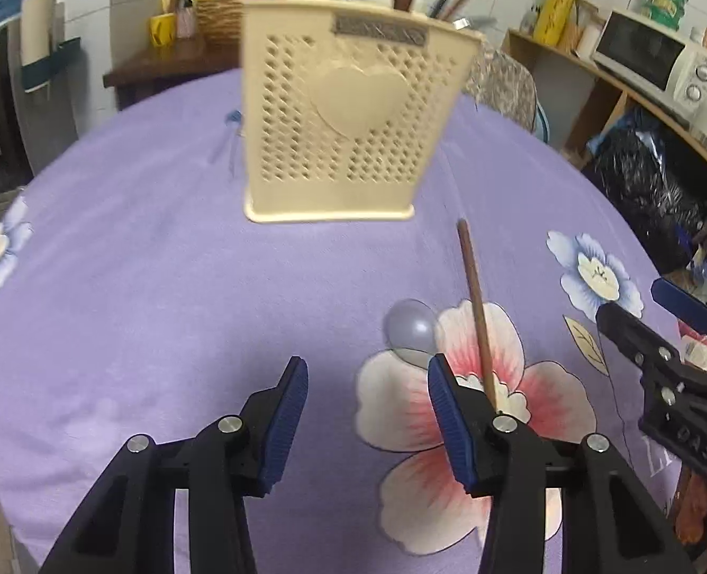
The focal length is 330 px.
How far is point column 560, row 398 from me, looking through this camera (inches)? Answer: Around 6.9 inches.
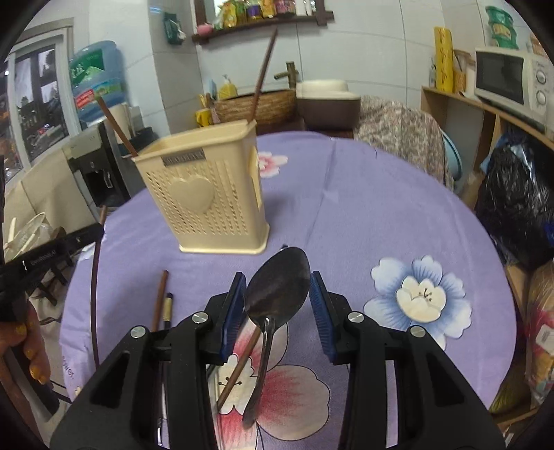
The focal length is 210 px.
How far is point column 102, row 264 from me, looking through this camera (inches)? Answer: Around 11.3 inches.
